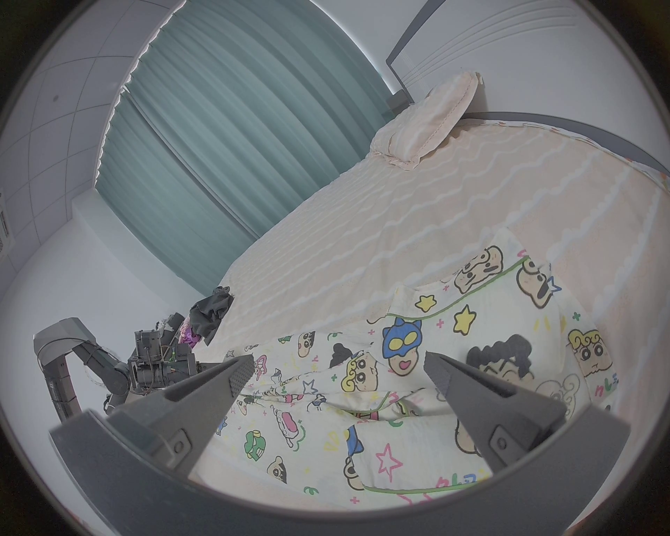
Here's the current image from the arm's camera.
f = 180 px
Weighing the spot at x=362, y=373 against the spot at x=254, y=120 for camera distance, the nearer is the spot at x=362, y=373.
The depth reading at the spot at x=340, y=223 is 52.4 cm.
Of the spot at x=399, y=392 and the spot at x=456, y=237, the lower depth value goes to the spot at x=399, y=392.
